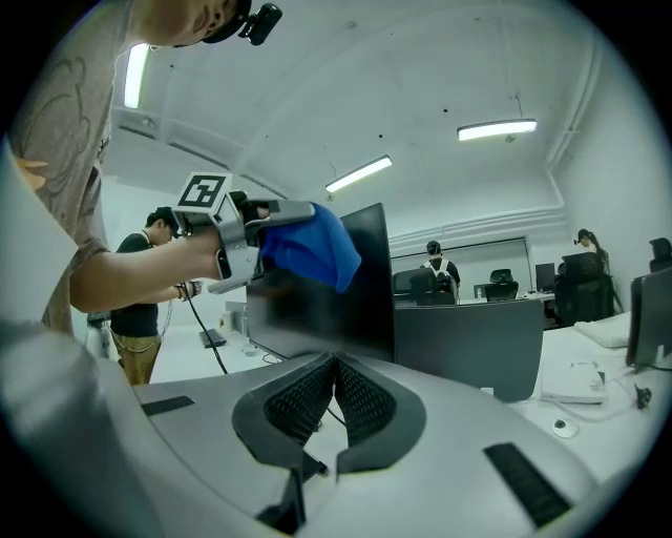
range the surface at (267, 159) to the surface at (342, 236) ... 322 centimeters
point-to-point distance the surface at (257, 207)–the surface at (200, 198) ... 7 centimeters
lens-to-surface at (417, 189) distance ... 295 centimeters
